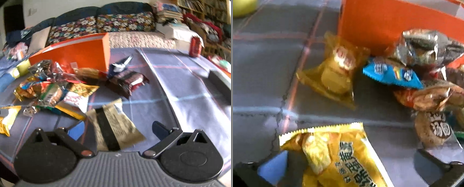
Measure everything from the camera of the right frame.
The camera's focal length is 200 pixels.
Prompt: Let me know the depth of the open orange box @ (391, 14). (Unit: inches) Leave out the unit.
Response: 10.6

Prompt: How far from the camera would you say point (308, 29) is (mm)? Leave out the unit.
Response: 358

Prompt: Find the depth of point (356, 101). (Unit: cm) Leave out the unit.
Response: 24.8

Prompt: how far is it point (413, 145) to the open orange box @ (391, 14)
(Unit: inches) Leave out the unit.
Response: 7.2

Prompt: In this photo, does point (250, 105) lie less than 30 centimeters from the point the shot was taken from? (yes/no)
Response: Yes

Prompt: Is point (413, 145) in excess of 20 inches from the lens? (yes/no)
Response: No

